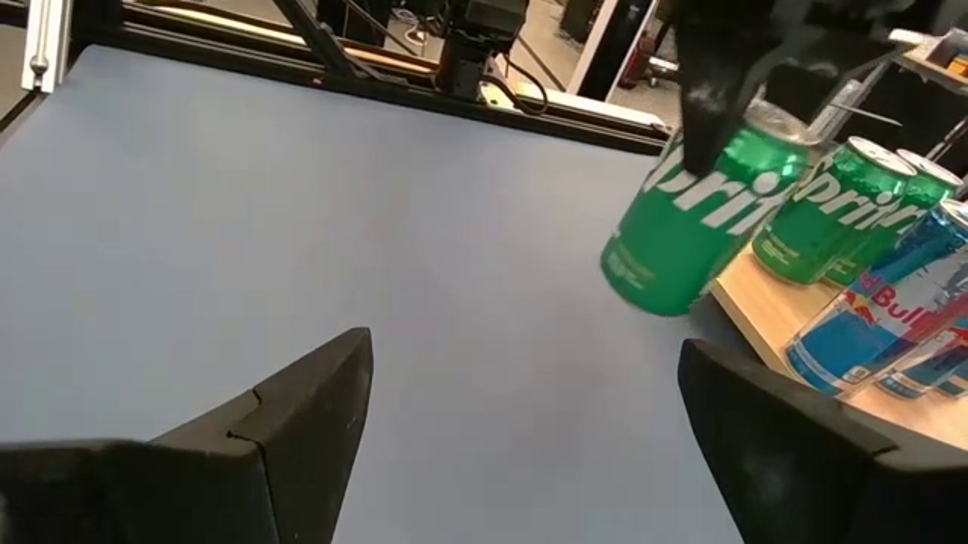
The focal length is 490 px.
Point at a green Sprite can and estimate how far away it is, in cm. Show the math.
Location: (693, 218)
Edge pixels: (620, 292), (779, 109)
Size in the image = sqrt((779 - 620)^2 + (292 - 109)^2) = 242 px
Real size ≈ 12.0 cm
Depth = focal length * real size / size in the image = 490 * 12.0 / 242 = 24.3 cm
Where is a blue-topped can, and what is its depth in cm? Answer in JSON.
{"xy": [929, 364], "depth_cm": 34.4}
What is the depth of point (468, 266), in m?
0.39
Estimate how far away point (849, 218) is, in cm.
37.8
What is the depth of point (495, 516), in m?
0.24
